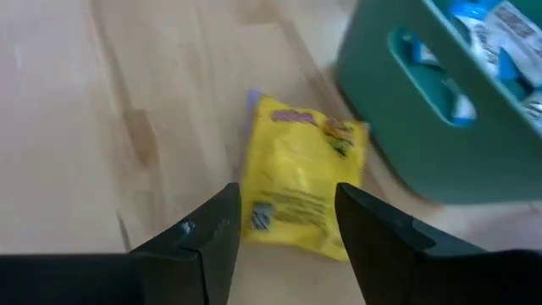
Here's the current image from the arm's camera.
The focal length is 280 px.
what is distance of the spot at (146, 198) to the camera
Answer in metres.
around 0.126 metres
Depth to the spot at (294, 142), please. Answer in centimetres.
around 13.3 centimetres
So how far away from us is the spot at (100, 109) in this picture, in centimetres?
around 13.7 centimetres
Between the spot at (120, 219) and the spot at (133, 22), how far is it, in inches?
around 4.5 inches
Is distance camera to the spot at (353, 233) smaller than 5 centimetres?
no
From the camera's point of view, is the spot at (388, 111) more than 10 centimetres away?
yes
